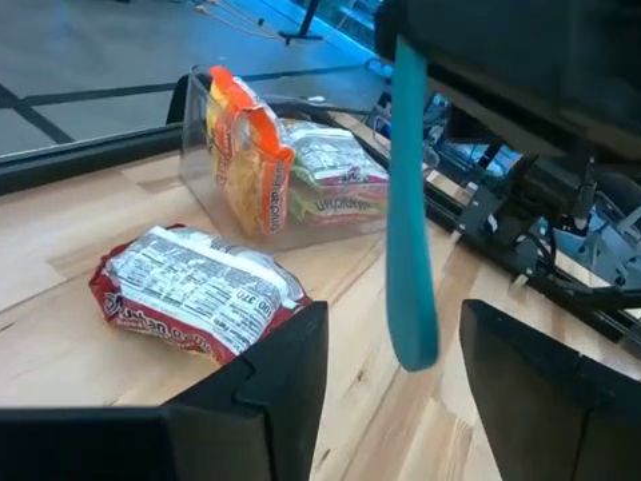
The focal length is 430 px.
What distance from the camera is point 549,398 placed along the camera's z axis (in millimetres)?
64

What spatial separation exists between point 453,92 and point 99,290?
0.26 m

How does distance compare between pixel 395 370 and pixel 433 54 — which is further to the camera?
pixel 395 370

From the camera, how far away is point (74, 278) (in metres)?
0.32

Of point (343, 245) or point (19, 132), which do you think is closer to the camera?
point (343, 245)

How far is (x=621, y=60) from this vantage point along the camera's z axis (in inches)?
3.61

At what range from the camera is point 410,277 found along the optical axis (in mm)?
103

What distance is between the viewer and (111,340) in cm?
29.2

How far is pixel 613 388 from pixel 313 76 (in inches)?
148.62

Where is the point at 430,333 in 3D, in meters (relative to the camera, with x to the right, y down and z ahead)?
(0.027, 0.023, 0.104)

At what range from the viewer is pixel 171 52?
9.535 ft

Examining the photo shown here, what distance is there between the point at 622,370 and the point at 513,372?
55.3cm

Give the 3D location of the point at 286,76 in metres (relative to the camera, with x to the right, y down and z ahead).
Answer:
(-0.251, -1.249, 3.345)

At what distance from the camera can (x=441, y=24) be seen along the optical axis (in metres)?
0.09

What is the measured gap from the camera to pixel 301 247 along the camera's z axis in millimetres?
442

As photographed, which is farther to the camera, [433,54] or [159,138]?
[159,138]

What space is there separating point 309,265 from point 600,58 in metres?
0.35

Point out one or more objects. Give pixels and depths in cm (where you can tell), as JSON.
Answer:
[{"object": "teal utensil", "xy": [407, 201], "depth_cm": 10.0}, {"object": "clear container", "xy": [331, 193]}]
